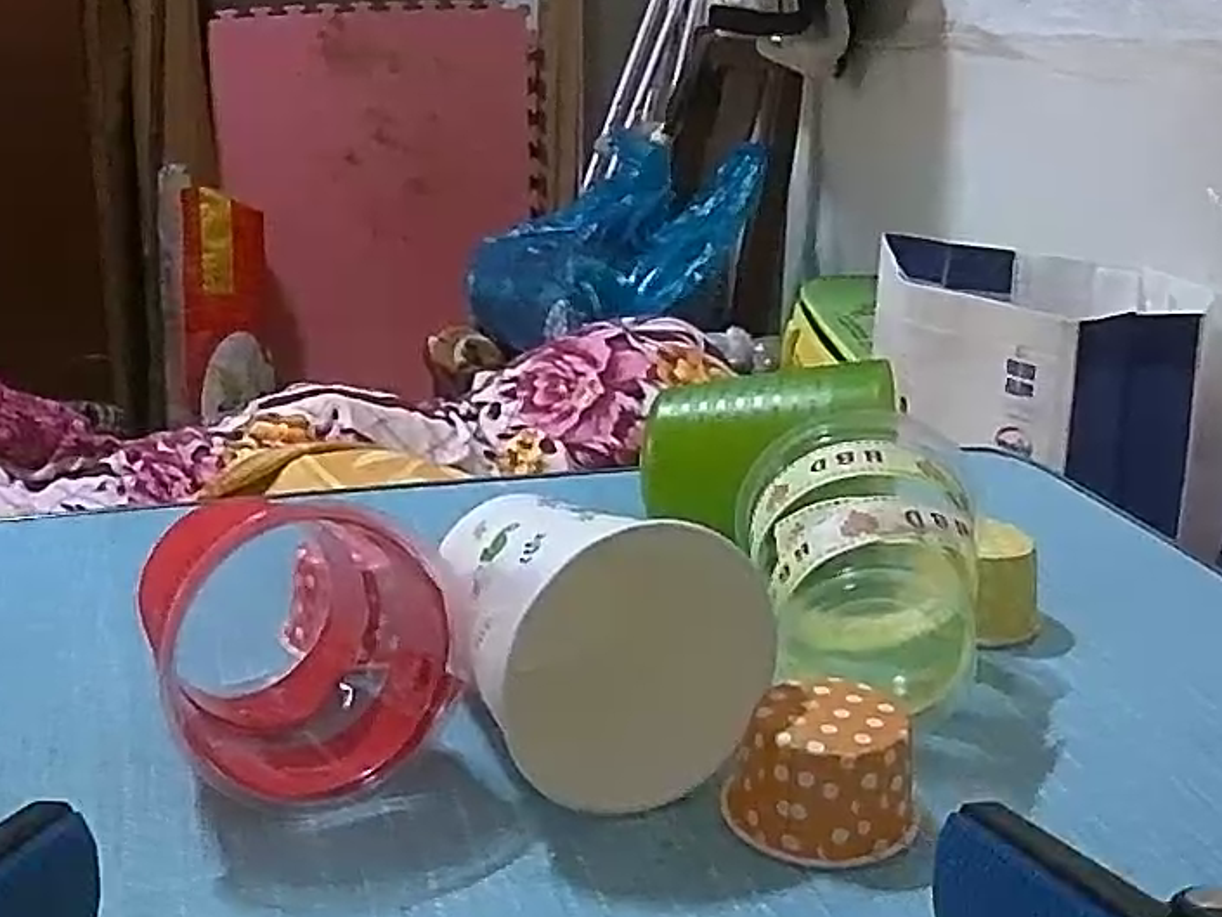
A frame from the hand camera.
- Taking the orange dotted cup at pixel column 827, row 772 as the reference, is the green cup at pixel column 754, row 427 closer or farther from the camera's point of view?
Options: closer | farther
- farther
- The white paper cup at pixel column 616, row 659 is the target. Which way does the orange dotted cup at pixel column 827, row 772 have to move in the image to reach it, right or left?
Options: left | right
- left
- Given a maximum jaw aperture of 3 centimetres, is the orange dotted cup at pixel column 827, row 772 narrow enough to be grasped between the jaws?
Options: Yes | No
- No
- Starting at the orange dotted cup at pixel column 827, row 772 in the picture, would you move down or up to reach the green cup at pixel column 754, row 427?
Options: up | down
- up
- To get the green cup at pixel column 754, row 427 onto the white paper cup at pixel column 616, row 659, is the required image direction down or up?
Options: up | down
- down
